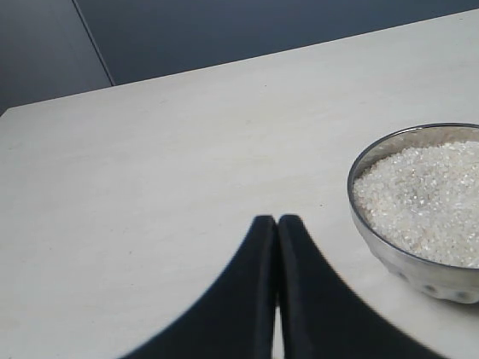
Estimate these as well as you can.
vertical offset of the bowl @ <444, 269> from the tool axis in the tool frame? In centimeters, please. The gripper's vertical error to the bowl @ <444, 269>, expressed in its own frame, is 7.4 cm down.
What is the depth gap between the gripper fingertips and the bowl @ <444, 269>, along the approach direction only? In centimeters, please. Along the tool axis, the bowl @ <444, 269> sits beyond the tool tip by 8.5 cm.
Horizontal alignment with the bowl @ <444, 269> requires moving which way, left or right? Relative to the end effector, the bowl @ <444, 269> falls on the right.
